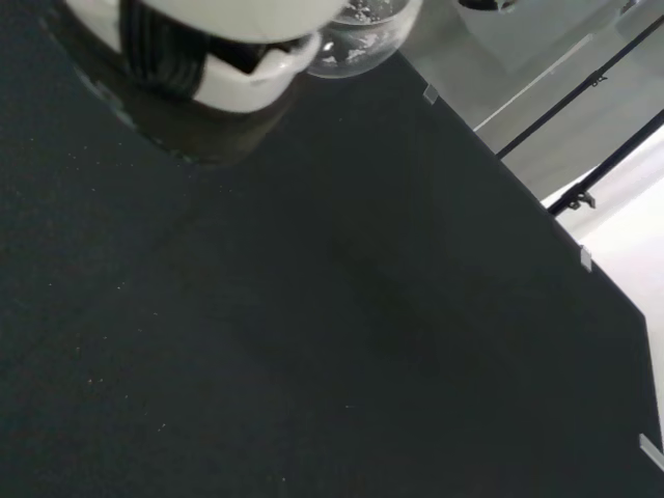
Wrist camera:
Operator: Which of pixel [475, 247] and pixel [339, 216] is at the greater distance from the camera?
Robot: Pixel [475, 247].
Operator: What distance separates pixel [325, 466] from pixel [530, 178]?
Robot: 73.8 in.
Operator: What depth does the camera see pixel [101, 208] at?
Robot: 13.3 in.
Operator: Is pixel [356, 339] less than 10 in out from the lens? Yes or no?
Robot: No.
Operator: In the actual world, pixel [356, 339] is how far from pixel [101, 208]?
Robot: 7.0 in.
